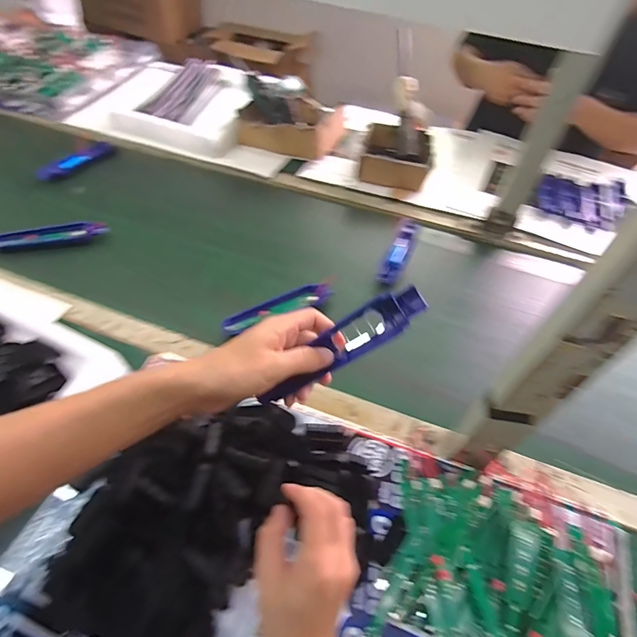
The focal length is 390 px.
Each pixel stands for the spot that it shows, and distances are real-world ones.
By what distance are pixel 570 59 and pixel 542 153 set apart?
122 mm

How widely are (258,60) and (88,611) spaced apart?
102.10 inches

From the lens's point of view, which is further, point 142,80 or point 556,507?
point 142,80

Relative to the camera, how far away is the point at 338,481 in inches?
15.65

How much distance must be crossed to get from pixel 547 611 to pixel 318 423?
0.873 feet

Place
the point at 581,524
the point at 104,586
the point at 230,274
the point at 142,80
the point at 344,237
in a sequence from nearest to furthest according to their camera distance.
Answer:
the point at 104,586 < the point at 581,524 < the point at 230,274 < the point at 344,237 < the point at 142,80

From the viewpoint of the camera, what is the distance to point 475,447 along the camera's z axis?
39.7cm

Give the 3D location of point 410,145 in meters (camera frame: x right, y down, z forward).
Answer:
(0.200, -0.375, 0.837)

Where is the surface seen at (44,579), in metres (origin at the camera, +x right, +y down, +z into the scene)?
(-0.250, 0.238, 0.352)

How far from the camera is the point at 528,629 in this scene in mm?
327

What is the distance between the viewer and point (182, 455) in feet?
1.284

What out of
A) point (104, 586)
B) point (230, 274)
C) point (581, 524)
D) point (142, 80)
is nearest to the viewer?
point (104, 586)

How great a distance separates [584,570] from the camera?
1.125 ft

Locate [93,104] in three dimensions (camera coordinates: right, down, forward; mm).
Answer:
(-567, -539, 971)

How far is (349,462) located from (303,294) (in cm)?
26.6

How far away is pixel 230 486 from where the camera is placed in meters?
0.374

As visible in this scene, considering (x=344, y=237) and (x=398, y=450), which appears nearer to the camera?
(x=398, y=450)

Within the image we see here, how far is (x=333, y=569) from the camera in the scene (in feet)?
0.973

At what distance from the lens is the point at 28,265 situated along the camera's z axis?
67.6 cm

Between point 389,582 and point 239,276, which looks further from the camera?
point 239,276

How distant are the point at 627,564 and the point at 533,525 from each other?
10.7 centimetres

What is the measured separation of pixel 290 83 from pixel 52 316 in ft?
2.440

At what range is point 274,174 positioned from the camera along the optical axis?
805mm
